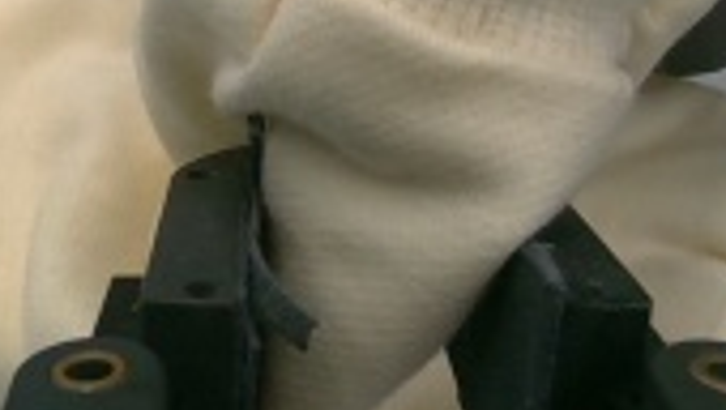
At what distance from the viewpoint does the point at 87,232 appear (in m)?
0.124

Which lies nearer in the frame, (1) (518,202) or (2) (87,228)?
(1) (518,202)

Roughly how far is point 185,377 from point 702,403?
40mm

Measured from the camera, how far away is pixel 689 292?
0.159m

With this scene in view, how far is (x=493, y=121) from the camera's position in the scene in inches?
3.31

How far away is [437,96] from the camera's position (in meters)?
0.083

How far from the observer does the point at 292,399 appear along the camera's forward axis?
93mm

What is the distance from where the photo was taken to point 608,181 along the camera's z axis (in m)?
0.167

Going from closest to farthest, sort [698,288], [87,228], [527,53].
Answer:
[527,53], [87,228], [698,288]

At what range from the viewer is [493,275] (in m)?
0.090

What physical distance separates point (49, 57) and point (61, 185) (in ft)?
0.113

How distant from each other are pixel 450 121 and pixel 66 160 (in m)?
0.079

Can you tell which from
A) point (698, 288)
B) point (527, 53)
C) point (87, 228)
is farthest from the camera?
point (698, 288)

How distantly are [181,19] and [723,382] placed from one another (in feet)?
0.191

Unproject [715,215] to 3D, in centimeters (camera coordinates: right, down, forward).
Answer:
(6.0, 0.2, 16.6)

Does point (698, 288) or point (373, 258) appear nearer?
point (373, 258)

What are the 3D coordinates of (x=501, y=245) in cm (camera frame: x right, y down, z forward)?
(1.2, 0.4, 8.8)

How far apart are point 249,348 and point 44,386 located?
0.061ft

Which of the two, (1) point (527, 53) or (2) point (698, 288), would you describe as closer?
(1) point (527, 53)

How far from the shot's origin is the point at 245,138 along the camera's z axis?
0.098m

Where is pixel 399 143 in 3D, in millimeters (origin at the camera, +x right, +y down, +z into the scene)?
(3, -6, 85)

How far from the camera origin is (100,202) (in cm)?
12.8
